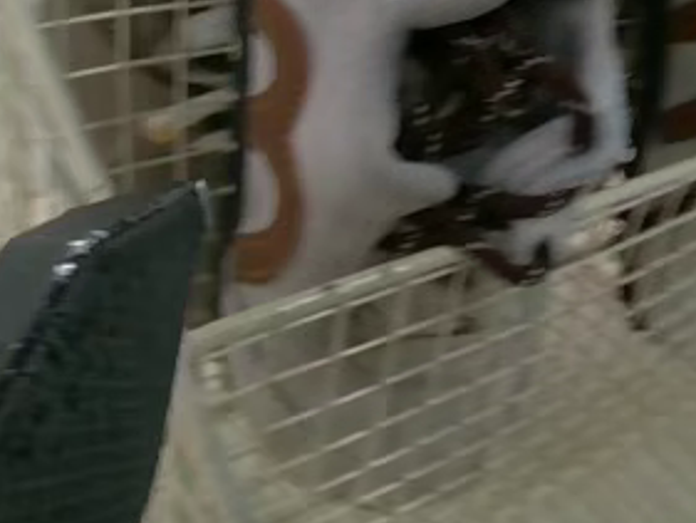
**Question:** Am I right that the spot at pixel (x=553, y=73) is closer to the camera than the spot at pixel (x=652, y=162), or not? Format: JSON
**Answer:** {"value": true}

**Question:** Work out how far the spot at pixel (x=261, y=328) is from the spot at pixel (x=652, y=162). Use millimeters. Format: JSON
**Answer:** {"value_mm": 148}

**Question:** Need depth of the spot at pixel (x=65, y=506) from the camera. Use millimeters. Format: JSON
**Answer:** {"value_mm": 73}

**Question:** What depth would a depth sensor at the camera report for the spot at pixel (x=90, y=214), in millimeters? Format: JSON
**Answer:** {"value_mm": 86}

